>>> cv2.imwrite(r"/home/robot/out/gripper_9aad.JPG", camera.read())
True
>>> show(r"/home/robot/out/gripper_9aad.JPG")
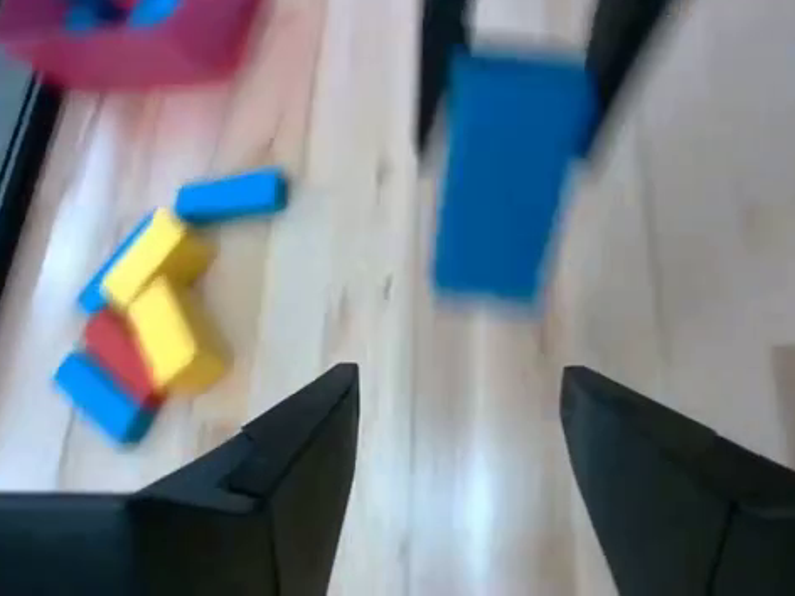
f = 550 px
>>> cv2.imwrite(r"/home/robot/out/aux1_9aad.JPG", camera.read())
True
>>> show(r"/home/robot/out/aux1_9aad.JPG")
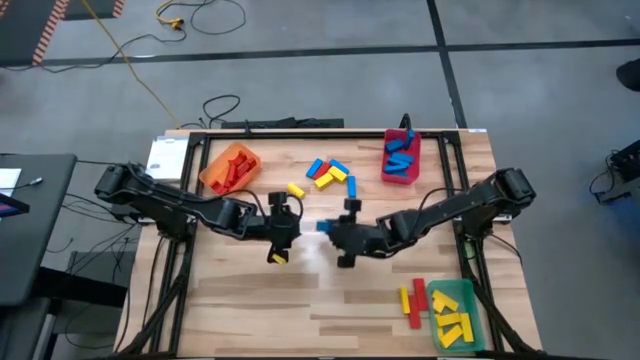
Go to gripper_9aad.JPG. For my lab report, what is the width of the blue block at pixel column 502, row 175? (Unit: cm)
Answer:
I'd put it at 2.7 centimetres.
